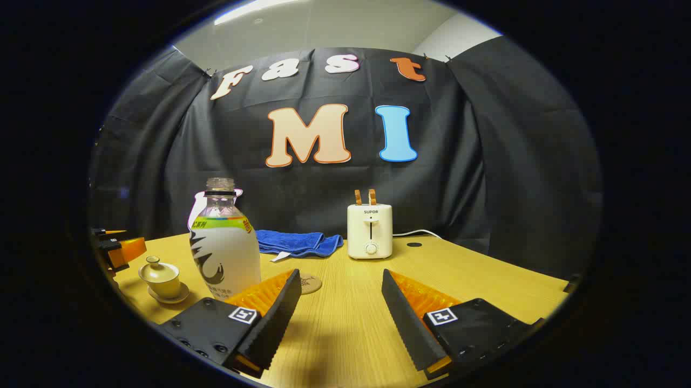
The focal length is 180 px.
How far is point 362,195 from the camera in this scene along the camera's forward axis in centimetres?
74.2

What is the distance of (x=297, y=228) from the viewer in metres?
0.770

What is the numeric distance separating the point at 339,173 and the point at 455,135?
61.2 centimetres

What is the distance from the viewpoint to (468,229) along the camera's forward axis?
68.1 centimetres

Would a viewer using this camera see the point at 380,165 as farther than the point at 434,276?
Yes

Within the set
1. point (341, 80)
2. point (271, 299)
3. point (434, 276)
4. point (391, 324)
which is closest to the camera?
point (271, 299)

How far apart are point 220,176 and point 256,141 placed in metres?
0.312

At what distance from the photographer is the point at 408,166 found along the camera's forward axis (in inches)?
28.08

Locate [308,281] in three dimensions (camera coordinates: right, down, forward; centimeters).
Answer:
(-8.2, 20.6, 33.1)

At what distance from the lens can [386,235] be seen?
0.464 m

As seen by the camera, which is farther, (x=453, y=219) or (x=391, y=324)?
(x=453, y=219)

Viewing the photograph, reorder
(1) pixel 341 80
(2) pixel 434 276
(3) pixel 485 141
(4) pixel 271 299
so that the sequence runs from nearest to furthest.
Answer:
(4) pixel 271 299 < (2) pixel 434 276 < (3) pixel 485 141 < (1) pixel 341 80

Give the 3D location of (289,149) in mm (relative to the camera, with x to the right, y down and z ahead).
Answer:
(-251, -248, 710)

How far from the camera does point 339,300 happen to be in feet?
0.854

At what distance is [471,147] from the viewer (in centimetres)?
65.0

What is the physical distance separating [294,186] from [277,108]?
46.7 cm

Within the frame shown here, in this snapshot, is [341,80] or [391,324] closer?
[391,324]

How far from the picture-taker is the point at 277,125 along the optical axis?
68.9cm

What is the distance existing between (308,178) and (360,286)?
557 millimetres

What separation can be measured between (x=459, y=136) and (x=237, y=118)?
1.179 metres

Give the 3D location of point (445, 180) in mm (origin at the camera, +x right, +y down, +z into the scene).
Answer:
(462, -91, 703)

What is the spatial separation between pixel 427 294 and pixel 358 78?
3.273 ft

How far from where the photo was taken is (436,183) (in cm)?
69.9
